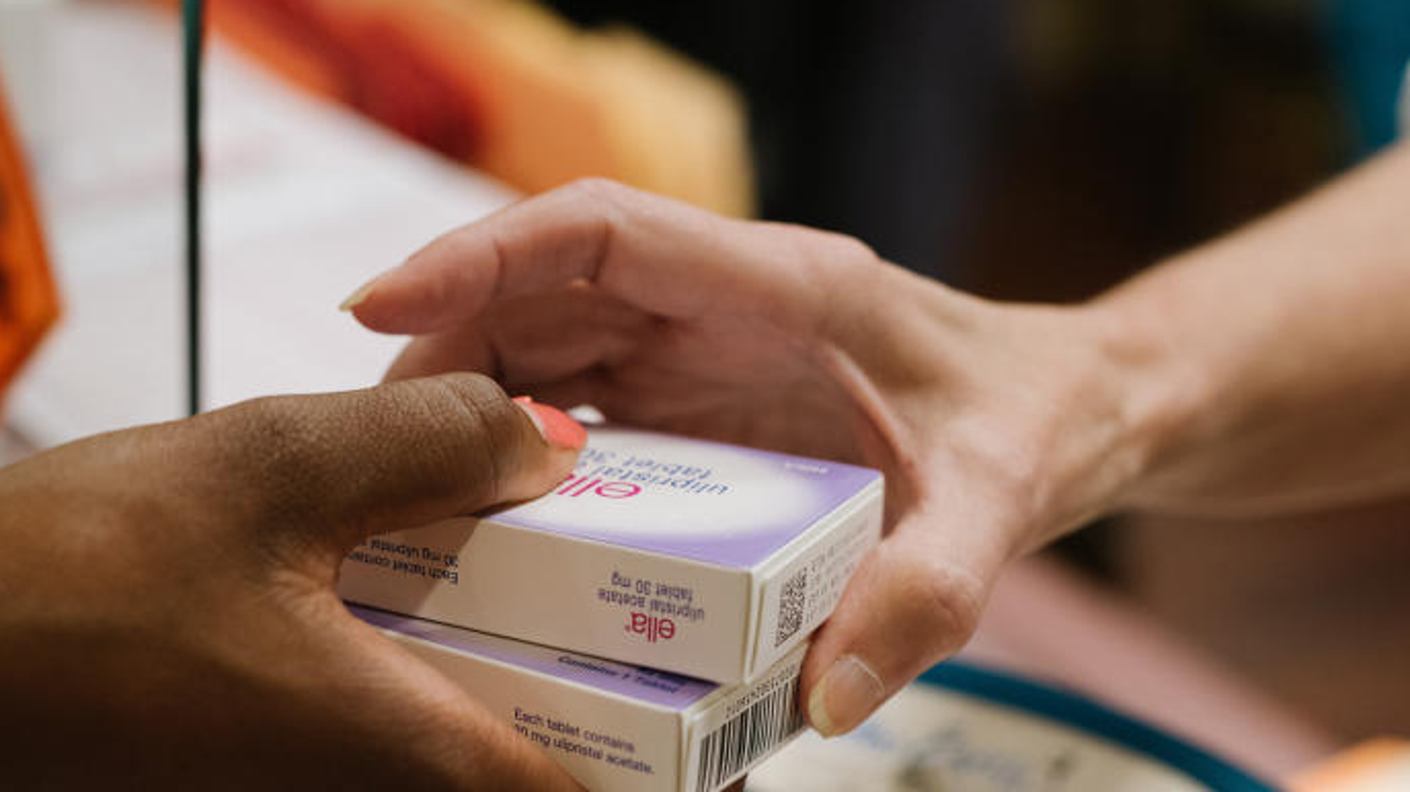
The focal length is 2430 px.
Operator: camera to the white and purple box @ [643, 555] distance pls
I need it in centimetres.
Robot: 36.7 centimetres
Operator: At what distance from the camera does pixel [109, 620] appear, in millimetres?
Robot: 334 millimetres
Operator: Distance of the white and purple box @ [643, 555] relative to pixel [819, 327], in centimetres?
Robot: 10.1 centimetres
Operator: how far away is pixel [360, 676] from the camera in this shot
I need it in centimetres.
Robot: 34.7 centimetres
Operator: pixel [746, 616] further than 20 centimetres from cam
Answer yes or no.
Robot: yes
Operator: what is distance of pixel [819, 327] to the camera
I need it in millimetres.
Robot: 453 millimetres
